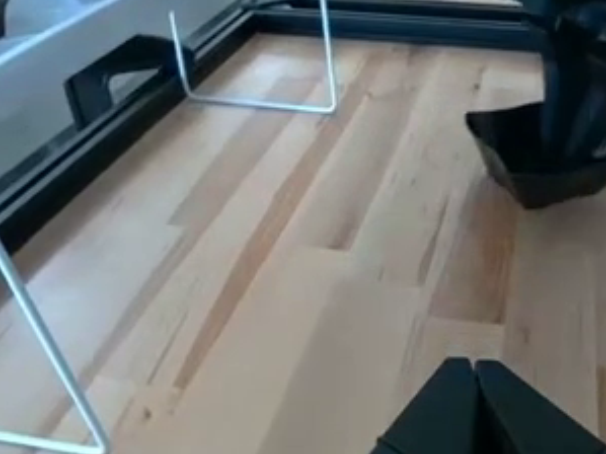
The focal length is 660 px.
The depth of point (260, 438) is 0.27 m.
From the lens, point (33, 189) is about 0.43 m away.
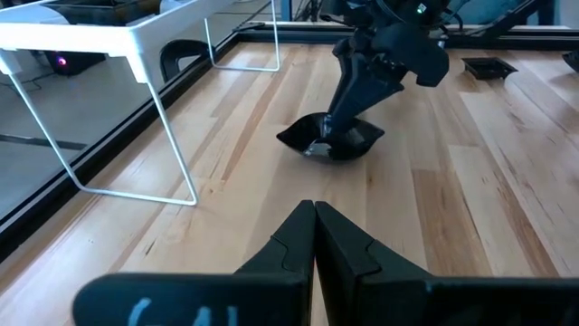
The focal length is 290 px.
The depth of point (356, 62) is 0.28 m.
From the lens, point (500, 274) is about 0.21 m away.
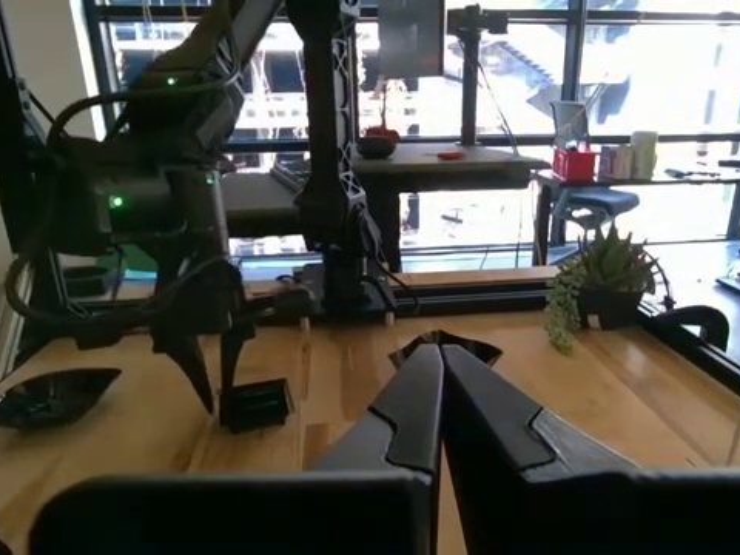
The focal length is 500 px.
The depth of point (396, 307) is 0.66 m.
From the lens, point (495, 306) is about 0.67 m away.
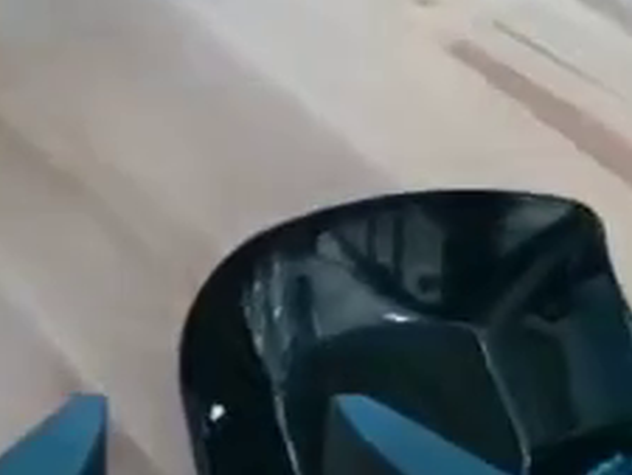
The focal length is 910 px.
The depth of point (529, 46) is 0.27 m.
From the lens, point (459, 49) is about 0.26 m away.
